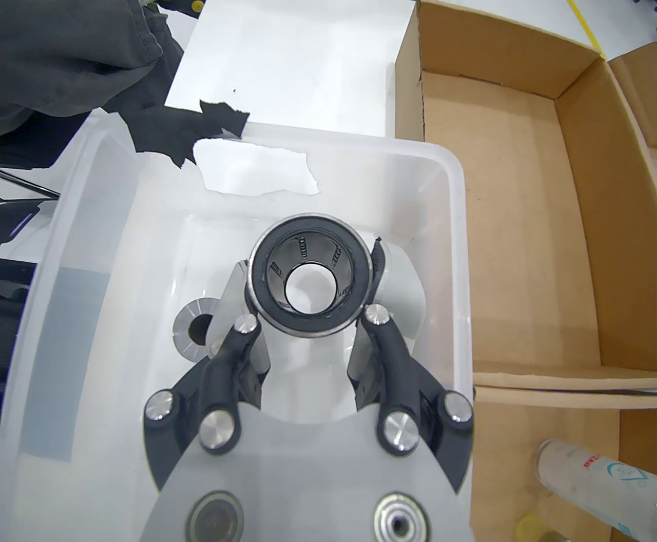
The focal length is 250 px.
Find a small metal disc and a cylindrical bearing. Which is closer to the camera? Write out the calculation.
Small metal disc: pixel (184, 314), depth ~ 14.6 cm
Cylindrical bearing: pixel (311, 322), depth ~ 9.7 cm
Depths: 9.7 < 14.6
Closer: cylindrical bearing
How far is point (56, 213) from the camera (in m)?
0.107
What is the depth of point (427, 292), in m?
0.135
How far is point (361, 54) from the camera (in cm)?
27.4
